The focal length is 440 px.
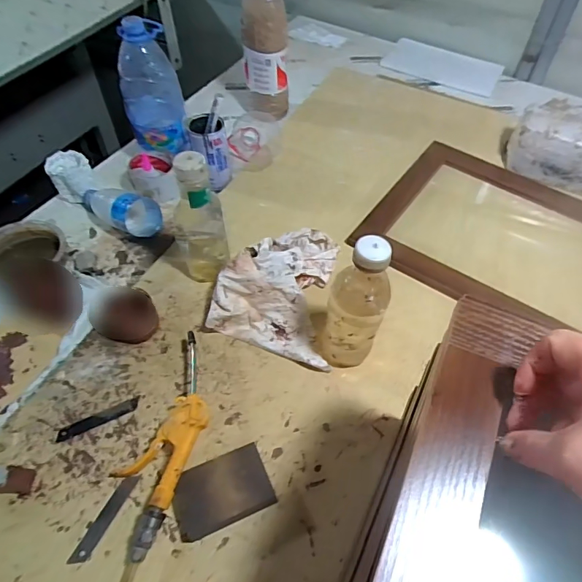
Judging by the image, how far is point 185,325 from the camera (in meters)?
0.66

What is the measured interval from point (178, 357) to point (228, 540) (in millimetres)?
246

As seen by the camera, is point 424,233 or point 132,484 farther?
point 424,233

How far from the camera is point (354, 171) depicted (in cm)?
86.5

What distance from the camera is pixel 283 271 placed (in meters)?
0.64

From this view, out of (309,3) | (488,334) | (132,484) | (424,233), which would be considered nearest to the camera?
(488,334)

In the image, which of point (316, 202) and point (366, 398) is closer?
point (366, 398)

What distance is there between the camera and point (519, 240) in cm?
77.2

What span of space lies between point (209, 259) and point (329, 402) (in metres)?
0.28

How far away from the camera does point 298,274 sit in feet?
2.23

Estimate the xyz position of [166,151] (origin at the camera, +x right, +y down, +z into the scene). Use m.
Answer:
(-0.217, -0.246, 0.820)

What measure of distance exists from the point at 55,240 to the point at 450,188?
69.7cm

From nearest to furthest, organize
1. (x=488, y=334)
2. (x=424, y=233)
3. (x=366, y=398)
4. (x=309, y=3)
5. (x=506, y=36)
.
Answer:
1. (x=488, y=334)
2. (x=366, y=398)
3. (x=424, y=233)
4. (x=506, y=36)
5. (x=309, y=3)

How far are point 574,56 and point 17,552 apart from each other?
139.3cm

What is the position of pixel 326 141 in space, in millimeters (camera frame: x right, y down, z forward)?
(74, -305, 923)

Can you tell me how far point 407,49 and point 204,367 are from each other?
3.326 ft

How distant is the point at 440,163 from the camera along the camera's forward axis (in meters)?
0.88

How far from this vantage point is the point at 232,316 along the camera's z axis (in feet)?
2.07

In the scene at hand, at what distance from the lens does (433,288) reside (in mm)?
676

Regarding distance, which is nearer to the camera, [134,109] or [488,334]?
[488,334]

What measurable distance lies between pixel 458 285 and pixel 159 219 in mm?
505

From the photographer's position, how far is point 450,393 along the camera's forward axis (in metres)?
0.28

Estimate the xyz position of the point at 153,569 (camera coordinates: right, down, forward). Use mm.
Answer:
(-142, 289, 459)
